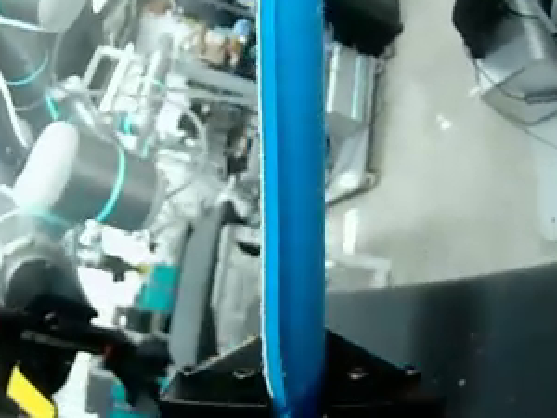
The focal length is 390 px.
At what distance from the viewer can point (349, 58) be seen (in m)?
2.004

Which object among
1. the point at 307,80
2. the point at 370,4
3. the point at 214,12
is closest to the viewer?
the point at 307,80

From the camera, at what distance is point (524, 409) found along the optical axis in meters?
0.165

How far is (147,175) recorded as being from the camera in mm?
519

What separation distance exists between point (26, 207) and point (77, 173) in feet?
0.237

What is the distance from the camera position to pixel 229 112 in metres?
4.058

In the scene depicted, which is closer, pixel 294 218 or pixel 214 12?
pixel 294 218

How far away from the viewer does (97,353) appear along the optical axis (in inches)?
11.91

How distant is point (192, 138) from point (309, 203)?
154.55 inches

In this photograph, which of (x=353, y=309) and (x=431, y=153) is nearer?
(x=353, y=309)

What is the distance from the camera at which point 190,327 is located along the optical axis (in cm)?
148.4

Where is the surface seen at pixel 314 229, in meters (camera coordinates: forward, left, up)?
(0.075, -0.007, -0.004)

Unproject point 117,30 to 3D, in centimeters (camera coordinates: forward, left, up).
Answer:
(509.0, 244.8, 263.4)

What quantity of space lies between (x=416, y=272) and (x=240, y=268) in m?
0.652

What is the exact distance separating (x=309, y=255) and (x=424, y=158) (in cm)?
155.6

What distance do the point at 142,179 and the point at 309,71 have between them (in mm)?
480

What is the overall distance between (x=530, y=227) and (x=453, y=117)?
60.2cm

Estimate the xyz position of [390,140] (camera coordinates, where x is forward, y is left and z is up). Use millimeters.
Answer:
(1789, -531, 326)

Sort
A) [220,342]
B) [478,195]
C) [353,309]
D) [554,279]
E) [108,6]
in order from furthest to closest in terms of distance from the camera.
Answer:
[108,6] > [220,342] > [478,195] > [353,309] > [554,279]

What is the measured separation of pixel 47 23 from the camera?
0.358 m

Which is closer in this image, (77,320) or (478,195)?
(77,320)

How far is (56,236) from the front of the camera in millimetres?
392

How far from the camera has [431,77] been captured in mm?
1573
